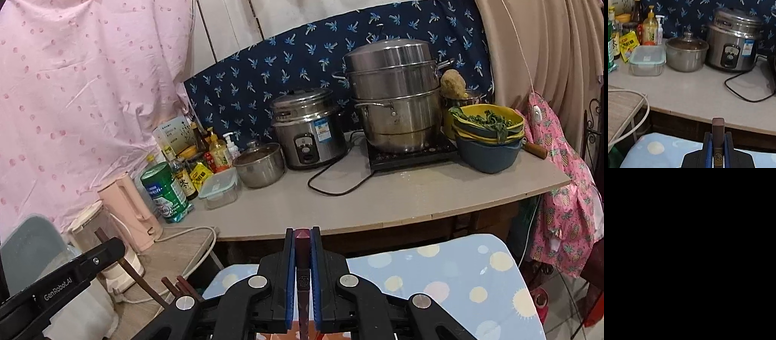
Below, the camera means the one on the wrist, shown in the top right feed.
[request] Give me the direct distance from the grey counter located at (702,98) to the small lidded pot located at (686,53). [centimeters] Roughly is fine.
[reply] About 21 cm, straight-line.
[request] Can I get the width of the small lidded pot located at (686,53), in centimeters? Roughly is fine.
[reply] It's about 17 cm across.
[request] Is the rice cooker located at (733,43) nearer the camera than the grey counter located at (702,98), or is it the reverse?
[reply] Should be the grey counter.
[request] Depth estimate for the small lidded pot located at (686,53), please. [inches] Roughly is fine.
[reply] Roughly 29 in.
